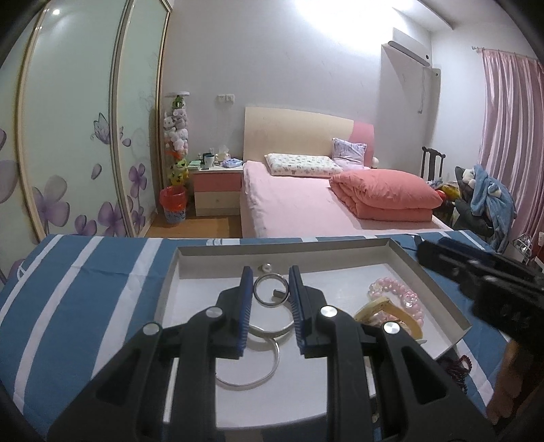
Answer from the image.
Estimate the true distance between the spot at pixel (212, 172) and the spot at pixel (286, 270). In m, please. Roughly is fine.
Answer:
Approximately 1.6 m
Range to the spot at pixel (212, 172)? In m, please. Roughly is fine.
Answer:
Approximately 1.7 m
Which is farther away in this picture, the spot at pixel (391, 106) or the spot at pixel (286, 270)?
Answer:
The spot at pixel (391, 106)
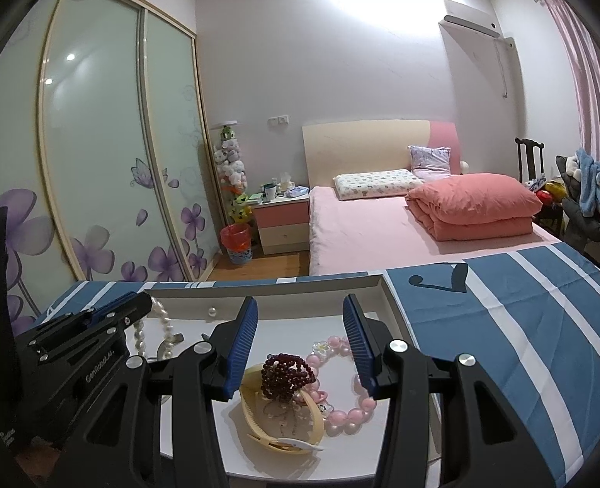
Estimate the true distance between the spot at pixel (431, 92) and the spot at pixel (314, 270). In m, please. Roughly is fine.
Answer:
Approximately 2.0 m
Range to the spot at pixel (294, 230)? In m, please. Roughly is fine.
Answer:
Approximately 1.9 m
Which is farther away in this picture, the spot at pixel (314, 270) or the spot at pixel (293, 287)?
Answer:
The spot at pixel (314, 270)
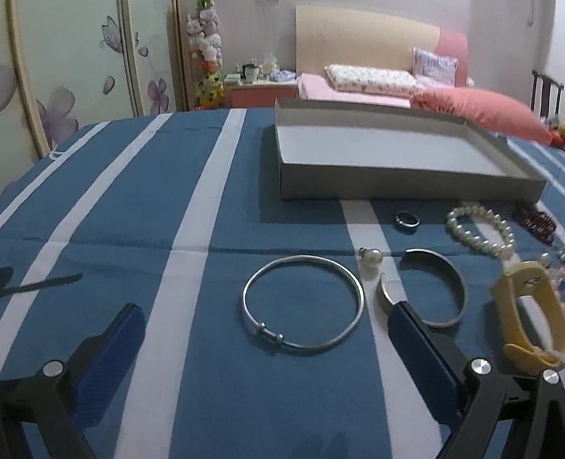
Estimate the true distance between the spot at pixel (469, 139) and the spot at pixel (420, 55). In m, please. Roughly is fine.
Answer:
Approximately 2.0 m
Range to the spot at pixel (364, 33)? In m, please. Roughly is fine.
Answer:
Approximately 1.8 m
Which is farther away in this picture, the spot at pixel (469, 139) or the spot at pixel (145, 213)?
Answer:
The spot at pixel (469, 139)
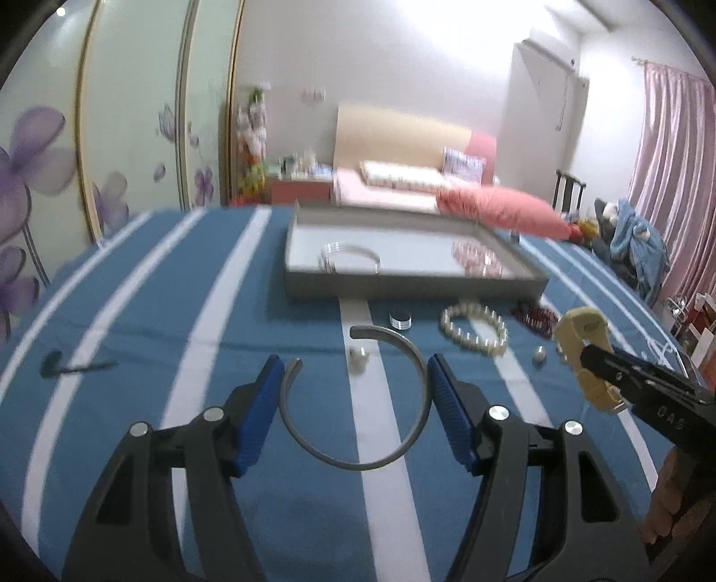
Estimate the true distance between the spot at pixel (329, 182) and the spot at pixel (241, 96). In m, please. Roughly is fine.
Answer:
Approximately 1.0 m
Range to the spot at pixel (139, 335)? In m, please. Roughly is fine.
Answer:
Approximately 0.2 m
Which is farther away in this picture, the spot at pixel (227, 294) or the spot at pixel (241, 96)?
Answer:
The spot at pixel (241, 96)
